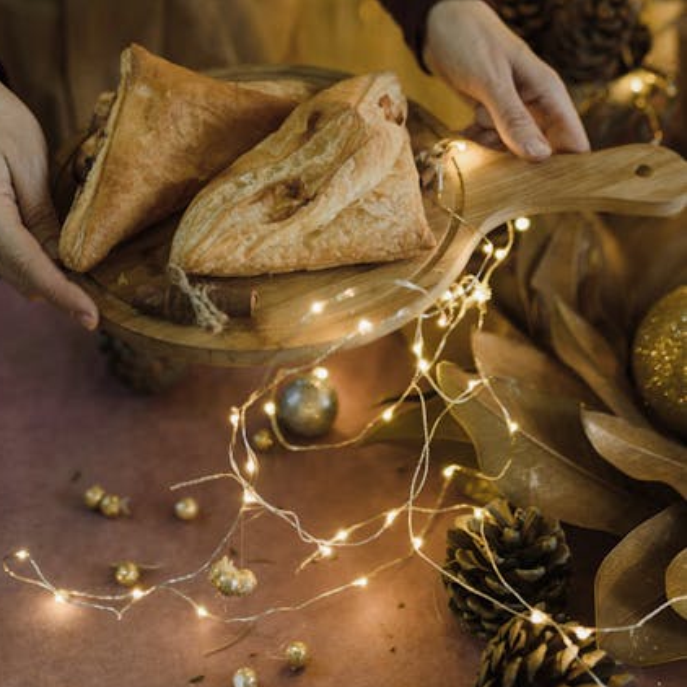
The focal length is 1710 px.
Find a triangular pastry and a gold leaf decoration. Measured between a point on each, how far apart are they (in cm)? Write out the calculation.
Triangular pastry: at (315, 191), depth ~ 95.4 cm
Gold leaf decoration: at (539, 451), depth ~ 95.2 cm
Offset in the image plane ~ 19.1 cm
Depth offset = 95.4 - 95.2 = 0.2 cm
Straight-line distance = sqrt(offset in the image plane**2 + depth offset**2) = sqrt(19.1**2 + 0.2**2) = 19.1 cm
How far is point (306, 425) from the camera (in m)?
1.05
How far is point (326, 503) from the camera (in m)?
1.01
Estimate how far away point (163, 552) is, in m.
0.99
